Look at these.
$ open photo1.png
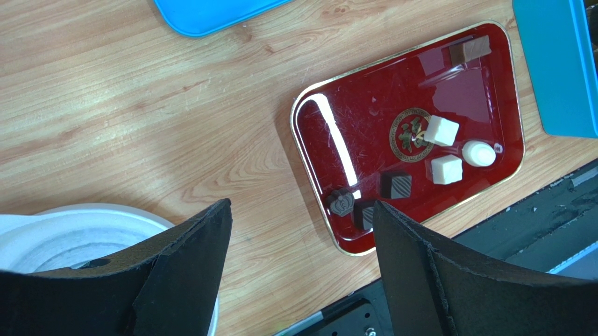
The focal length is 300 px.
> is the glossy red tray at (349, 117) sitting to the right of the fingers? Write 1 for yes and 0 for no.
1
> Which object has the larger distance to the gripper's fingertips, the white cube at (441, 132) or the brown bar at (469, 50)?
the brown bar
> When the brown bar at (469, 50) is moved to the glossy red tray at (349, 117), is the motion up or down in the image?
down
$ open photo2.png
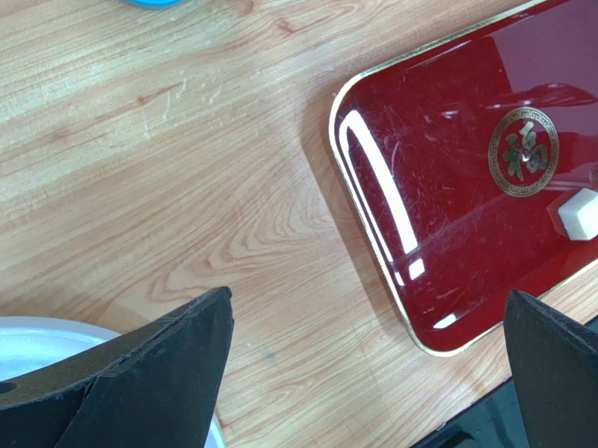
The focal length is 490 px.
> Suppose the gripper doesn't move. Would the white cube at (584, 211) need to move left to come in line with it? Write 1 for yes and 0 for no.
1
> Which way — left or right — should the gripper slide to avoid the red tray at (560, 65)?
left
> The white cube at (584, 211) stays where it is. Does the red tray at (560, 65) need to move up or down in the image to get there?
down
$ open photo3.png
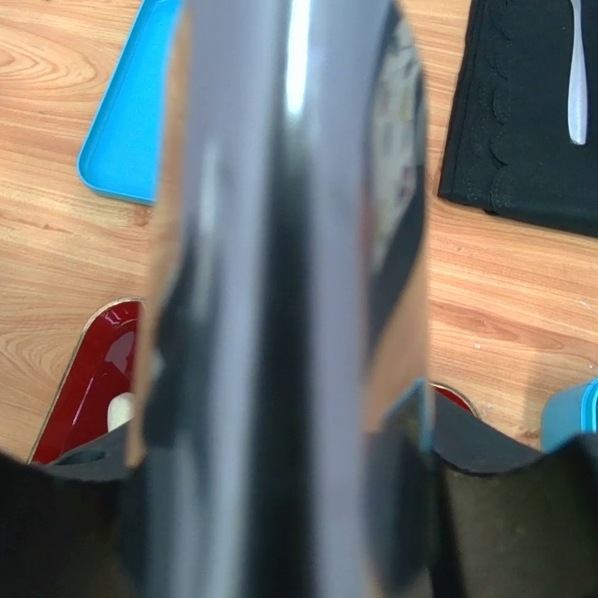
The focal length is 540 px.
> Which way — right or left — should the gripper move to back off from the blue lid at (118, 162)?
right
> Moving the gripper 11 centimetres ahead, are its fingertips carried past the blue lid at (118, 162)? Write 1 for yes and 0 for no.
0
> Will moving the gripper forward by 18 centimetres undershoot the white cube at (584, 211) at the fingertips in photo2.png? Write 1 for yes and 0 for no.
0
